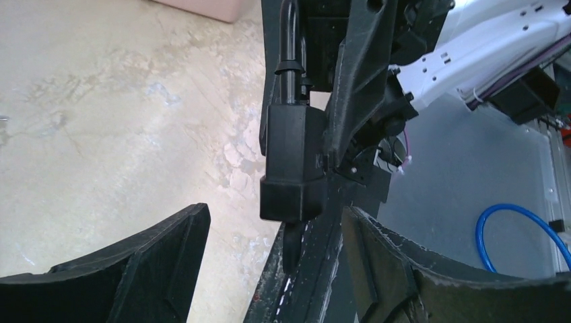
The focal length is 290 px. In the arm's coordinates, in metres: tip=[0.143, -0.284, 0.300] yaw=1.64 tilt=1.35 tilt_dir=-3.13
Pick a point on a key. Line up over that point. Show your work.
Key: at (289, 248)
Spot straight below the gripper: (274, 211)
Offset right in the picture ≈ 0.006 m
Offset up in the picture ≈ -0.020 m
Picture right, in the arm's axes = (cos(yaw), sin(yaw)) = (cos(1.64), sin(1.64)) = (-0.069, 0.998)
Picture up, in the arm's axes = (-sin(yaw), cos(yaw)) = (-0.998, -0.069)
Move = offset right × picture right + offset up × picture up = 0.006 × (-0.069, 0.998) + (-0.020) × (-0.998, -0.069) = (0.020, 0.007) m
New position = tip + move = (0.143, -0.284) + (0.020, 0.007) = (0.163, -0.277) m
Length of the move = √(0.020² + 0.007²) = 0.021 m
Lined up to begin with (within 0.02 m)? 0.021 ≥ 0.02, so no
